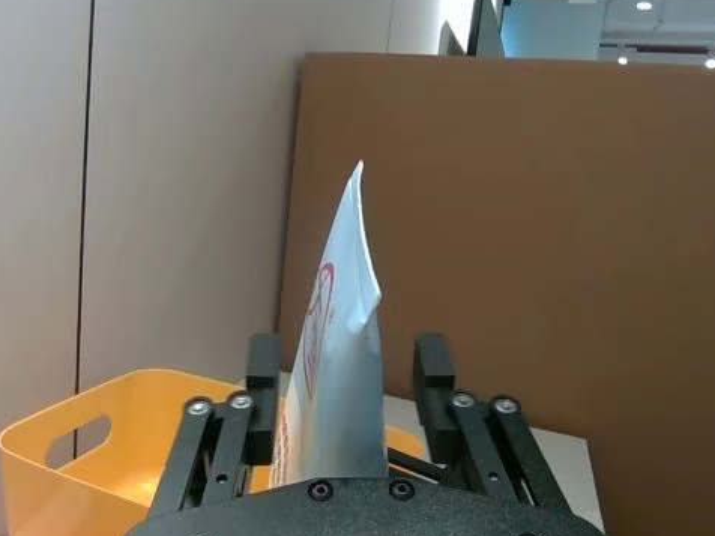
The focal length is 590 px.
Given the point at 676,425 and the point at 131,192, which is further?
the point at 676,425

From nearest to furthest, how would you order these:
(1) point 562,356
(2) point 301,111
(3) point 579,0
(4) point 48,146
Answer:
(4) point 48,146 → (1) point 562,356 → (2) point 301,111 → (3) point 579,0

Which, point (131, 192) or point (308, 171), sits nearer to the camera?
point (131, 192)

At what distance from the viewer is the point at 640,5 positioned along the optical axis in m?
3.751

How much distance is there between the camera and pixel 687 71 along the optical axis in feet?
2.389

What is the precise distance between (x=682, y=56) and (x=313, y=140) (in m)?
3.715

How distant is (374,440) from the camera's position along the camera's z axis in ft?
0.546

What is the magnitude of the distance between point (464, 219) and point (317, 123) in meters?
0.271

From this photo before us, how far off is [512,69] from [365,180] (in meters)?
0.259

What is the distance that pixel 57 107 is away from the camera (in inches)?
18.68

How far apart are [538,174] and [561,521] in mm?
726

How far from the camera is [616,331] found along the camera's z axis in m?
0.800

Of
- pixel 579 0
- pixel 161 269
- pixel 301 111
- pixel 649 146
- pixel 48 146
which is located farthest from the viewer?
pixel 579 0

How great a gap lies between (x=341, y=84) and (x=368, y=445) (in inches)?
31.22

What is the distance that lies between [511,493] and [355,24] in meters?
1.116

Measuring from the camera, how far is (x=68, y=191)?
502 mm

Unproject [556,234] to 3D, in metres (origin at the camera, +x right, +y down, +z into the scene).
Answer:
(0.268, -0.045, 0.810)

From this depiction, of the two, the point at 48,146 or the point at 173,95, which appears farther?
the point at 173,95

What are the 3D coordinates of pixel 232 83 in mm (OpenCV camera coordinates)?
(-159, -234, 733)

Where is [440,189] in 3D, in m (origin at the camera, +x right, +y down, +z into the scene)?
(0.119, -0.113, 0.856)

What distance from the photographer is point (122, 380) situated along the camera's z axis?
22.36 inches

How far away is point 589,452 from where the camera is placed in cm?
83.4

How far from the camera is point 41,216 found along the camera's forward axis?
478 millimetres
